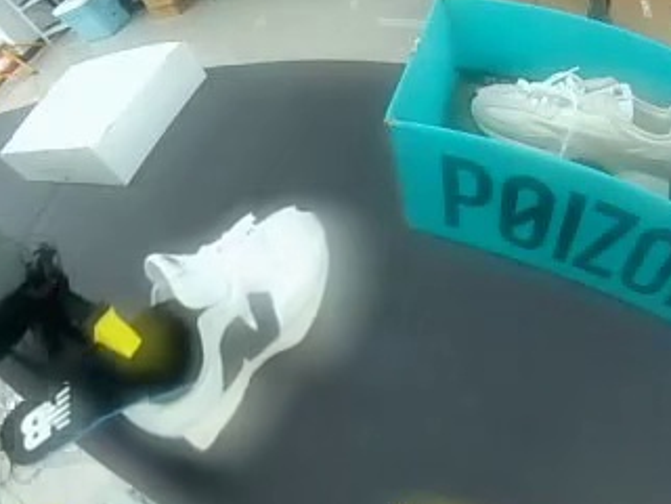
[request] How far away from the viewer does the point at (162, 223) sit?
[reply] approximately 610 millimeters
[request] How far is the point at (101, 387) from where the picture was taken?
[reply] approximately 314 millimeters
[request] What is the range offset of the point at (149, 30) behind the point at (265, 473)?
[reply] approximately 2658 millimeters
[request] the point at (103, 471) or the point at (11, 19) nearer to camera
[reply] the point at (103, 471)
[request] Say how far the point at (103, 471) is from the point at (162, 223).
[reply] approximately 1065 millimeters
